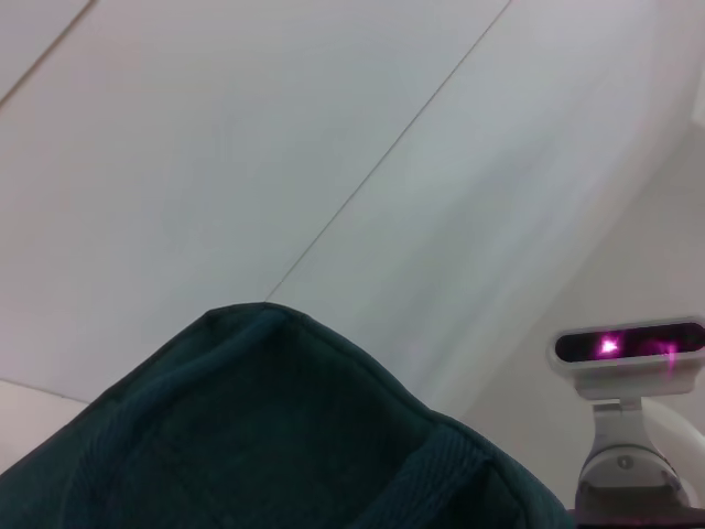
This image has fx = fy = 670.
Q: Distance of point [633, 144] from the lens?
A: ~1360 mm
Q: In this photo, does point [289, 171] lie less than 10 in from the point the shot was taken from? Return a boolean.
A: false
